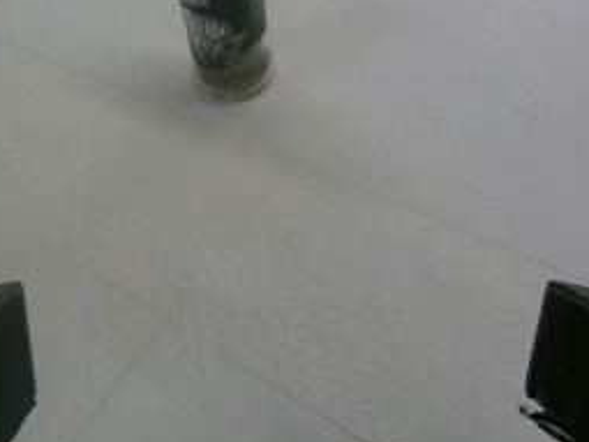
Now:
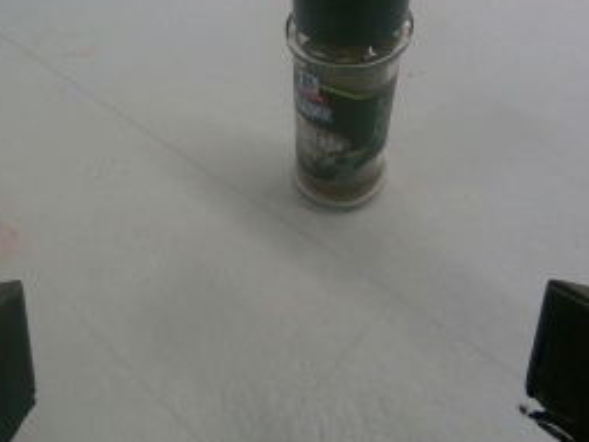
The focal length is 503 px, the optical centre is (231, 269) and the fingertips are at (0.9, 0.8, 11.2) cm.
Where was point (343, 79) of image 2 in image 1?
out of view
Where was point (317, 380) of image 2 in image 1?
[231, 233]
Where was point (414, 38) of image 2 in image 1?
out of view
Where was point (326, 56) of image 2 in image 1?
out of view
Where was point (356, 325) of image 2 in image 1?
[261, 186]
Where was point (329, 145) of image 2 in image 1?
[214, 32]
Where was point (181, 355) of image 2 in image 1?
[110, 235]
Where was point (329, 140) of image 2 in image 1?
[212, 26]
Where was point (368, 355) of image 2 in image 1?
[273, 208]
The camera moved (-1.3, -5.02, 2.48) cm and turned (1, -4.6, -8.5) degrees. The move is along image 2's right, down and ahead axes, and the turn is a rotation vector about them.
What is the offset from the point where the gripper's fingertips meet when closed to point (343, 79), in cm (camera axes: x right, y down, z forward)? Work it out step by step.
Same point in image 1: out of view, so can't triangulate
Estimated depth ~ 16.7 cm
Right of the camera = (x - centre x) * depth / focal length = (343 - 231) * 16.7 / 503 = 3.7 cm
Down from the camera = (y - centre y) * depth / focal length = (79 - 269) * 16.7 / 503 = -6.3 cm
From the fingertips = (right, down, depth) - fingertips = (3.7, -6.3, 16.7) - (0.9, 0.8, 11.2) = (2.8, -7.1, 5.5) cm
If I closed now, would that point be between the fingertips? no
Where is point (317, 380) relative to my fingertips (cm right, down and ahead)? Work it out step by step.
Same point in image 1: (231, 233)
Lens distortion: small
Corrected for the turn = (231, 233) rotated by (-1, 4.6, 8.5) degrees = (276, 245)
Parallax in y = 245 - 380 = -135 px
Pixels from centre = 245 - 269 = -24 px
Depth = (focal length * move down - pixels from centre * move ahead) / parallax = (503 * (-5.02) - (-24) * 2.48) / (-135) = (-2525.06 - (-59.52)) / (-135) = -2465.54 / (-135) = 18.3 cm
Right of the camera = (x - centre x) * depth / focal length = (317 - 231) * 18.3 / 503 = 3.1 cm
Down from the camera = (y - centre y) * depth / focal length = (380 - 269) * 18.3 / 503 = 4.0 cm
From the fingertips = (right, down, depth) - fingertips = (3.1, 4.0, 18.3) - (0.9, 0.8, 11.2) = (2.2, 3.2, 7.1) cm
If I closed now, would that point be between the fingertips? no
